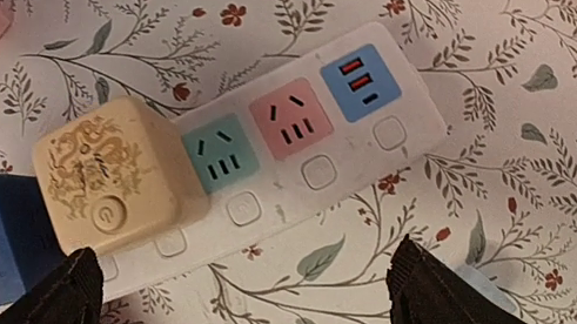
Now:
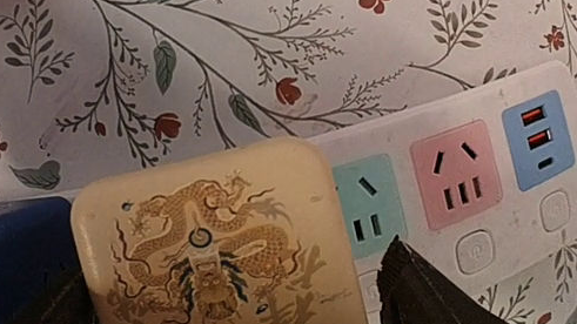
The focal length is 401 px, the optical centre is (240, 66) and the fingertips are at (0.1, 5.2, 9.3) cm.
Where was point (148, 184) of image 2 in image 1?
[62, 130]
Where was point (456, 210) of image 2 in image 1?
[294, 144]
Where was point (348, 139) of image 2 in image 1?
[206, 108]
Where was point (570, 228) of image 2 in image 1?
[409, 144]
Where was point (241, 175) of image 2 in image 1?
[99, 115]
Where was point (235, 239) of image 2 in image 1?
[99, 146]
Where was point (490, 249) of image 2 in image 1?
[331, 169]
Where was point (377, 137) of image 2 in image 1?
[226, 104]
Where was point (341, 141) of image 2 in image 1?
[201, 111]
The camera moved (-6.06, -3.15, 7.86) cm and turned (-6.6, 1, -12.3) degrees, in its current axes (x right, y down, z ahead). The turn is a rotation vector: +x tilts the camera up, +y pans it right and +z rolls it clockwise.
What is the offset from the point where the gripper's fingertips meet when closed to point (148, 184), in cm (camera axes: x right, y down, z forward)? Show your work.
In image 1: (62, 130)
Lens distortion: large, but it mostly cancels out here
Corrected for the turn = (62, 130) rotated by (6.6, -1, 12.3) degrees = (50, 44)
Shift in y = 44 - 184 = -140 px
Pixels from centre = 44 - 66 = -22 px
Depth = (focal length * move down - pixels from centre * move ahead) / shift = (401 * (-3.15) - (-22) * 7.86) / (-140) = (-1263.15 - (-172.92)) / (-140) = -1090.23 / (-140) = 7.8 cm
Right of the camera ~ -1.9 cm
Down from the camera ~ 2.4 cm
From the fingertips = (right, down, depth) - fingertips = (-1.9, 2.4, 7.8) - (0.1, 5.2, 9.3) = (-2.0, -2.8, -1.5) cm
If I closed now, would that point be between the fingertips? no
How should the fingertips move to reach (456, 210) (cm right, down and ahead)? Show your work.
In image 1: (294, 144)
Lens distortion: too large to triangulate
Estimated depth ~ 12.4 cm
Right of the camera ~ 7.8 cm
Down from the camera ~ 5.2 cm
From the fingertips = (right, down, depth) - fingertips = (7.8, 5.2, 12.4) - (0.1, 5.2, 9.3) = (7.7, 0.0, 3.1) cm
If I closed now, would that point be between the fingertips? no
